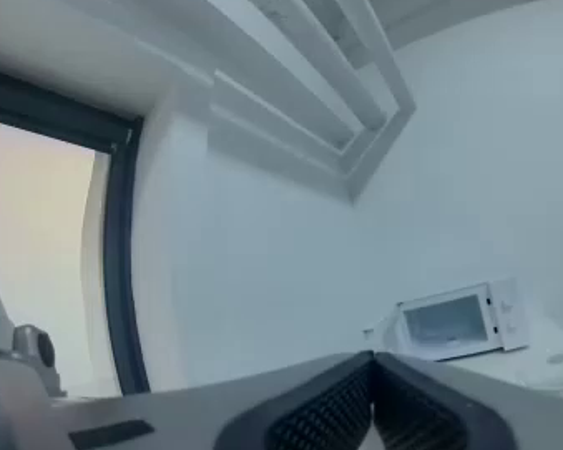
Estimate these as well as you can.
distance from camera to the spot at pixel (447, 50)? Reply in plain English.
Answer:
The spot at pixel (447, 50) lies at roughly 42.7 inches from the camera.
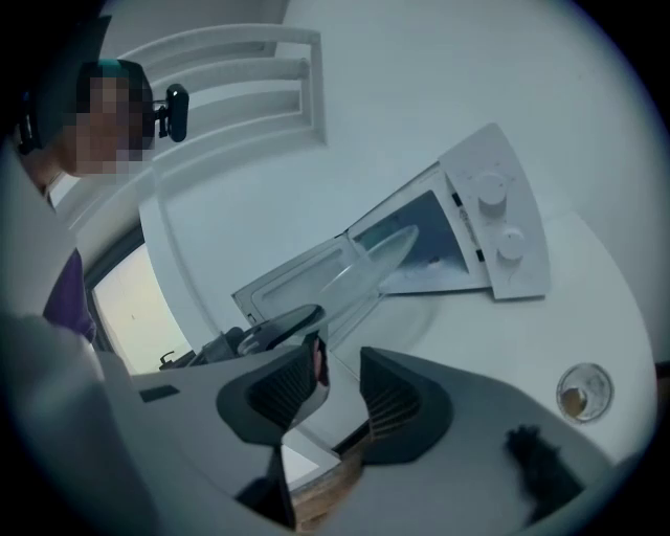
distance from camera to the spot at pixel (243, 309)? Reply in plain English.
Answer:
The spot at pixel (243, 309) lies at roughly 12.0 inches from the camera.
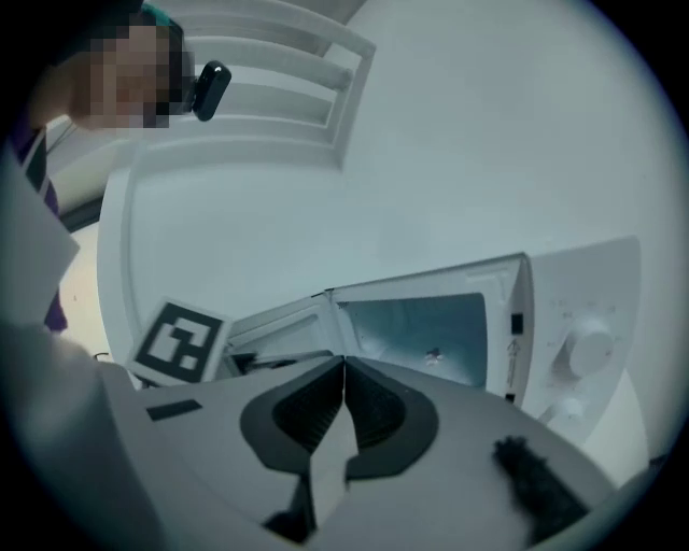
distance from camera to the spot at pixel (226, 254)? Reply in plain English.
Answer:
The spot at pixel (226, 254) lies at roughly 17.9 inches from the camera.
